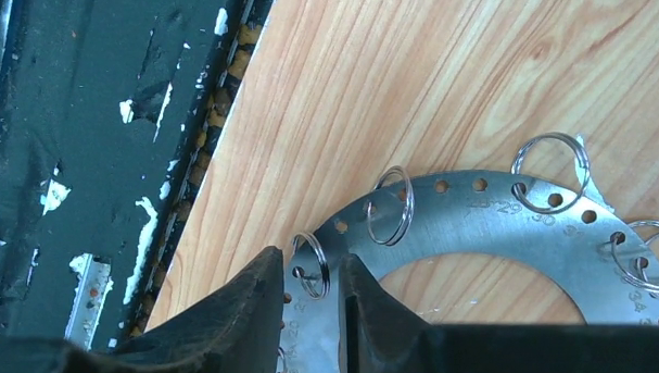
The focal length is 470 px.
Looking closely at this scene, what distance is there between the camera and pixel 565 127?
13.7 cm

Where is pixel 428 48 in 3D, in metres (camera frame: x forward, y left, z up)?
(0.135, -0.028, 0.039)

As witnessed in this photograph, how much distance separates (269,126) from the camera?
14.7cm

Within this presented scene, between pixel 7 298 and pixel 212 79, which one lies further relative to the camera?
pixel 7 298

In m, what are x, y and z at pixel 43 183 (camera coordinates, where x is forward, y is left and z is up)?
(0.162, 0.100, 0.001)

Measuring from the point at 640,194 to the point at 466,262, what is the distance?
0.055m

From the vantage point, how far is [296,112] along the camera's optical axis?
14.5 centimetres

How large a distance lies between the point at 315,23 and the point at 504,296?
0.106 meters

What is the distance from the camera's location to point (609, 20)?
127 mm

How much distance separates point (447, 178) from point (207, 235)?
0.083 meters

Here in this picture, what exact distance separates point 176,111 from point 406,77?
73 mm

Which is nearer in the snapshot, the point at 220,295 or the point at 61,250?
the point at 220,295

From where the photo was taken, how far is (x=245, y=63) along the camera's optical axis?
146 millimetres

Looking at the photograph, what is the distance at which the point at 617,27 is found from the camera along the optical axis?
12.8 centimetres

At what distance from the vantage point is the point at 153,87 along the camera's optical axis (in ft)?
0.487

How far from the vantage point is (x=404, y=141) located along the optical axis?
144 millimetres

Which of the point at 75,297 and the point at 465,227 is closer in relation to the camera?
the point at 465,227
